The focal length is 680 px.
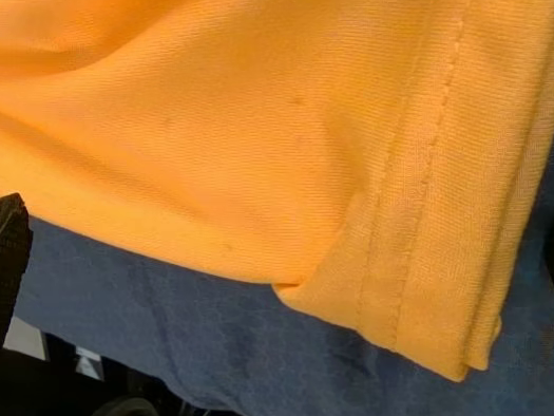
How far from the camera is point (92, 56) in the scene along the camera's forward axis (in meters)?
0.15

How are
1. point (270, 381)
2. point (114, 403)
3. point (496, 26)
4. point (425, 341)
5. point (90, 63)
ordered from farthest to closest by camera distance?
point (114, 403), point (270, 381), point (90, 63), point (425, 341), point (496, 26)

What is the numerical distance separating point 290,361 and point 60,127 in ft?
0.29

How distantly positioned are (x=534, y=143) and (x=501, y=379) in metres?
0.06

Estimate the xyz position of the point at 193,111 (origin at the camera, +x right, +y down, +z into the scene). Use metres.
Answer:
(-0.018, -0.020, 0.146)

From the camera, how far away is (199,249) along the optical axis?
0.524 feet

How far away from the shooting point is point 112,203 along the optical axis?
0.17 meters

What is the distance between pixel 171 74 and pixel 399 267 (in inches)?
2.41

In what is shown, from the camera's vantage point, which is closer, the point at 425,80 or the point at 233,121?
the point at 425,80

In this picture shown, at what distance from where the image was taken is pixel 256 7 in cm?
12.9

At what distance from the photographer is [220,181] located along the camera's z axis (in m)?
0.15

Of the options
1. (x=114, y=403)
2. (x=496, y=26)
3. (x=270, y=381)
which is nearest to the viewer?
(x=496, y=26)

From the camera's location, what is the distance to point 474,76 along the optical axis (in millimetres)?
111

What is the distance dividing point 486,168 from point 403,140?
0.02 m

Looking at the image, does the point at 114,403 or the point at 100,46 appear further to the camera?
the point at 114,403

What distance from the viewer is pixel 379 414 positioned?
18.4 cm

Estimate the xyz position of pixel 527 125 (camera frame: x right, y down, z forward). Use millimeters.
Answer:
(38, -12, 108)

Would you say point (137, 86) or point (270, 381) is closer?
point (137, 86)

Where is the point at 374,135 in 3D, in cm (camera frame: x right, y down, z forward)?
(1.8, -1.3, 12.8)

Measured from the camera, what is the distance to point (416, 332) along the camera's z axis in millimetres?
130

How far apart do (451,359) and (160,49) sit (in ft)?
0.27

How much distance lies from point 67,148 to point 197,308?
5.9cm

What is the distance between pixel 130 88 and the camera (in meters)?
0.15
